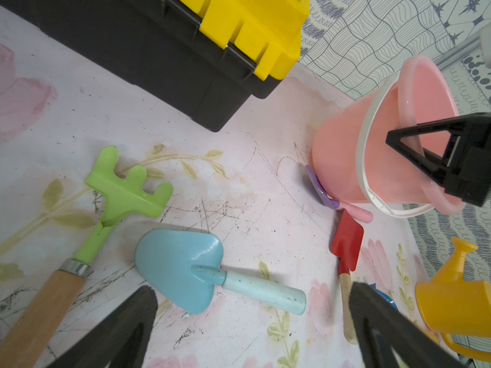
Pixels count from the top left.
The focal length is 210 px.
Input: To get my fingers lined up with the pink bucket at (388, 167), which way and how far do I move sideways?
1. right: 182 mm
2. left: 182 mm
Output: 1. right: 182 mm
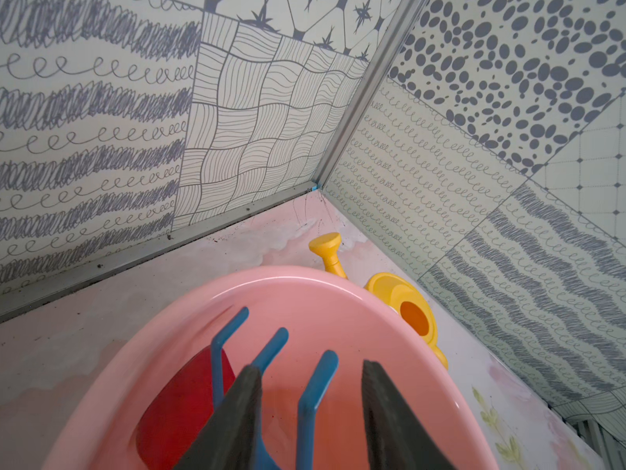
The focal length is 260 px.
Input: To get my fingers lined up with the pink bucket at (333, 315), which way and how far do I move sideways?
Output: Right: 17 mm
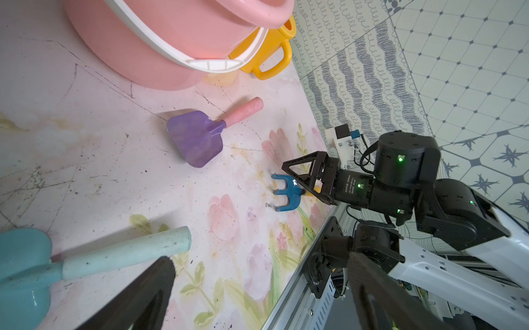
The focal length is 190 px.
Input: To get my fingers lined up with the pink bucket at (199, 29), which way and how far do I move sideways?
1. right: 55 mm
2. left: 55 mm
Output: 2. left: 55 mm
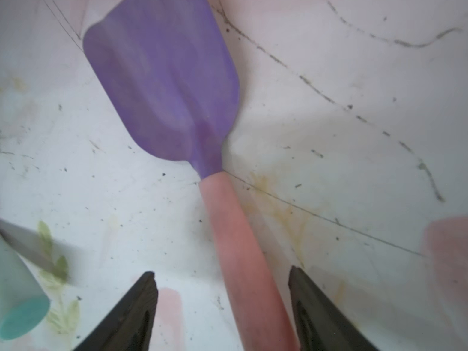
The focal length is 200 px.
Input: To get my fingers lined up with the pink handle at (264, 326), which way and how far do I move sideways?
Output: Right: 18 mm
